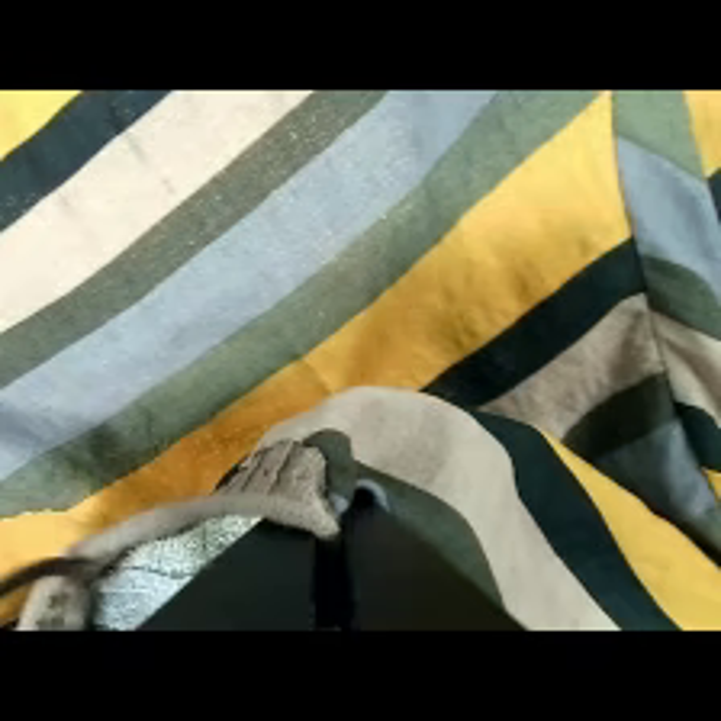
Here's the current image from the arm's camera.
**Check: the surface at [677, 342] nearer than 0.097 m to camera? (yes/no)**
no

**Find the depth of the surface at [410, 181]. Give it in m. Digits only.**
0.196

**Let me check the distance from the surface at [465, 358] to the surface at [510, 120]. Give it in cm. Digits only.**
6.1

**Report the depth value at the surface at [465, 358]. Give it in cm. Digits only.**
20.1

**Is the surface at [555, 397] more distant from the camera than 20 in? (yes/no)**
no

